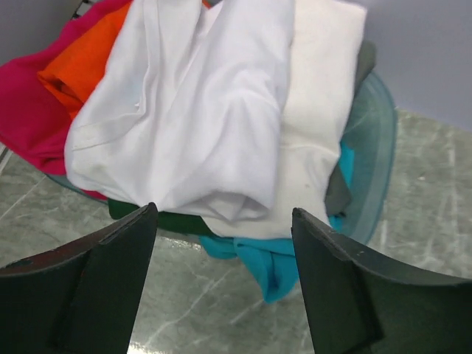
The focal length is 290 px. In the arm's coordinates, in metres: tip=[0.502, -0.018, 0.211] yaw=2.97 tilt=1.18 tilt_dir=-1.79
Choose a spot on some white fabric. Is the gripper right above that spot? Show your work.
White fabric: pixel (175, 130)
Spot straight below the gripper: (215, 232)
Gap right in the picture ≈ -0.037 m
Gap up in the picture ≈ 0.082 m
Picture right, in the arm's axes = (cos(yaw), sin(yaw)) = (cos(2.97), sin(2.97)) = (-0.985, 0.171)
Picture up, in the arm's axes = (-sin(yaw), cos(yaw)) = (-0.171, -0.985)
Move = gap right × picture right + gap up × picture up = -0.037 × (-0.985, 0.171) + 0.082 × (-0.171, -0.985) = (0.022, -0.087) m
New position = tip + move = (0.502, -0.018) + (0.022, -0.087) = (0.524, -0.105) m
Length of the move = √(0.022² + (-0.087)²) = 0.090 m
Lined up (within 0.02 m)? 0.090 ≥ 0.02, so no
